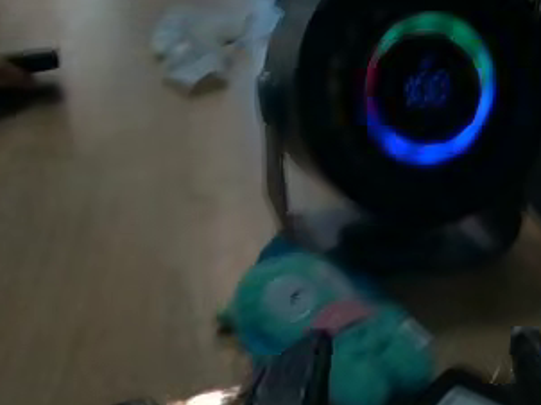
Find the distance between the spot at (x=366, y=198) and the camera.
38.9 cm
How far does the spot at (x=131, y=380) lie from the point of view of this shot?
37.2 cm
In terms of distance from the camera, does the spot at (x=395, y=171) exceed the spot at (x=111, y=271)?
no
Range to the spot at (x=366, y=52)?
38.4 cm
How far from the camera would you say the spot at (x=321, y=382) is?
9.1 cm
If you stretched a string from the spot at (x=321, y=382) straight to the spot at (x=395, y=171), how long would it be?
30.9 cm
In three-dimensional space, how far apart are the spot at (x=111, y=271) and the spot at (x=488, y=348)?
23.5 cm
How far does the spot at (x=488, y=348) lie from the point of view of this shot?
37.9 cm
